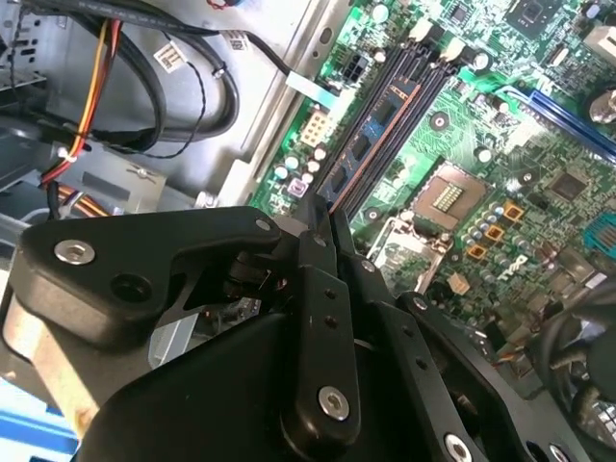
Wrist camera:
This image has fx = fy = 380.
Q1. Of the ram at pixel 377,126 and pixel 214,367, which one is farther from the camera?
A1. ram at pixel 377,126

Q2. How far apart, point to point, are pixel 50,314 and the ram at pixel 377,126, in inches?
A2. 8.1

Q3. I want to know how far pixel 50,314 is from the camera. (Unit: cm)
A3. 6.5

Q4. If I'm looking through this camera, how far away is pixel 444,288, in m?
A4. 0.302

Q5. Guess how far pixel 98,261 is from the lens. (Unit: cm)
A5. 7.0

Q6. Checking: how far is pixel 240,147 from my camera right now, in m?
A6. 0.261

